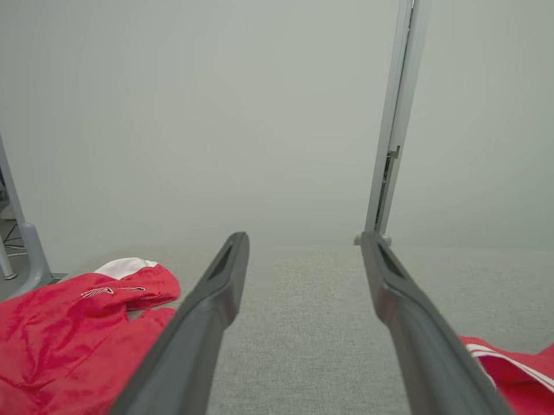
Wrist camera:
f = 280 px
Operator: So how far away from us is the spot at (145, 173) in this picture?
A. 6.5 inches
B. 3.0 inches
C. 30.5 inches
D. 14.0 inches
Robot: C.
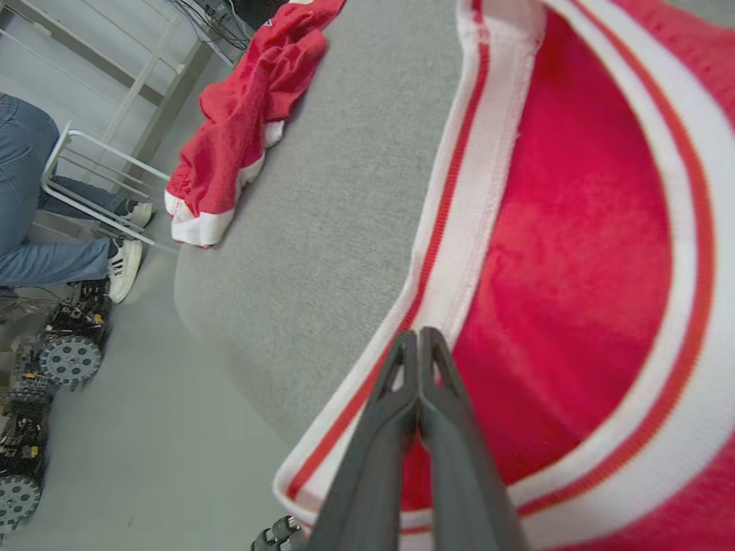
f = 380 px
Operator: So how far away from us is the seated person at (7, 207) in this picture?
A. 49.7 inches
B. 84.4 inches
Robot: A.
